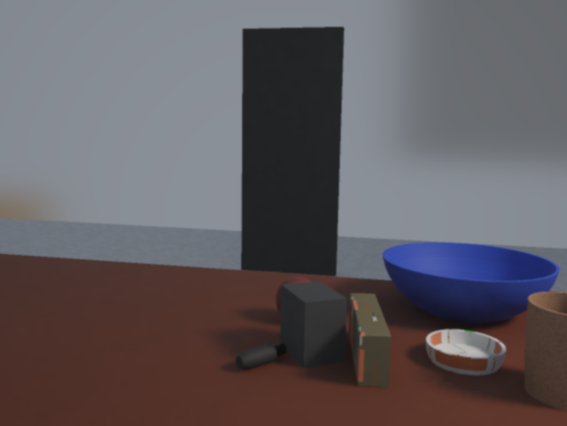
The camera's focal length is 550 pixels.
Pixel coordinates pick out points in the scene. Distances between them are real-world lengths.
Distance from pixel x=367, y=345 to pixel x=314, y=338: 4.9 centimetres
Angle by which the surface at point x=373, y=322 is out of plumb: 90 degrees
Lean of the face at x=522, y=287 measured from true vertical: 15 degrees
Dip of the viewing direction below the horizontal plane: 9 degrees
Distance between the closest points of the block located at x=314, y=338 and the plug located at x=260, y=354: 0.6 centimetres
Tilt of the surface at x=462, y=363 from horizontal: 83 degrees
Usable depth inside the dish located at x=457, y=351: 1.1 centimetres
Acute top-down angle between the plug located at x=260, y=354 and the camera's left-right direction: 41 degrees
